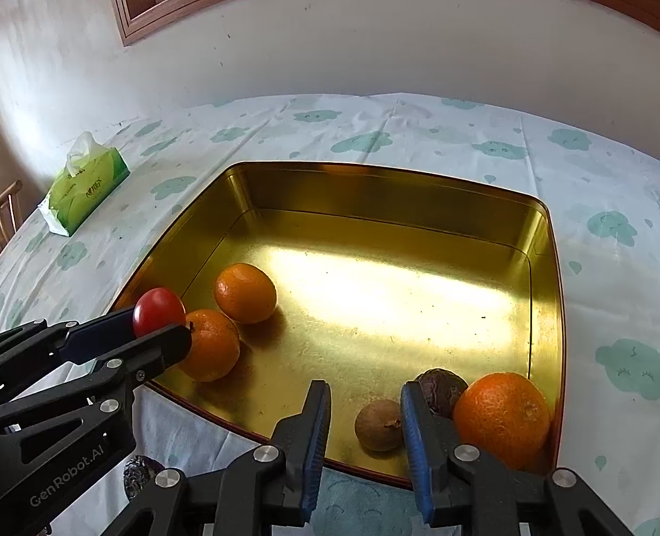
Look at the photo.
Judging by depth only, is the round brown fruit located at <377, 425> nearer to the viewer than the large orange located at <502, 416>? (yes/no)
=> No
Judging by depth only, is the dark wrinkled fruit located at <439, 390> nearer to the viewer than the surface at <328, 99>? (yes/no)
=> Yes
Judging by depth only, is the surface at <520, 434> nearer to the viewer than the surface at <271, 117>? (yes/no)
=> Yes
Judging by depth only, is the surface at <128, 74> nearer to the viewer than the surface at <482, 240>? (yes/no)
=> No
